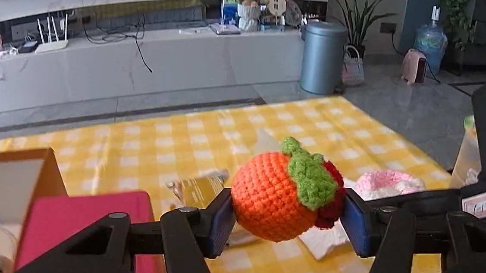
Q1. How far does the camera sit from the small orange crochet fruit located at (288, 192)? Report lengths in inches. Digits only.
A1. 4.4

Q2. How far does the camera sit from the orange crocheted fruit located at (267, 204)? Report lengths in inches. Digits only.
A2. 4.3

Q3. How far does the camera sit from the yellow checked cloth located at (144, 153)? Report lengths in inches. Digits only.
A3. 18.2

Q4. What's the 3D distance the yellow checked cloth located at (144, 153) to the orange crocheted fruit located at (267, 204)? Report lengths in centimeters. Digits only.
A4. 41.6

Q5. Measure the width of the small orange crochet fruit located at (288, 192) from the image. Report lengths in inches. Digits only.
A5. 1.7

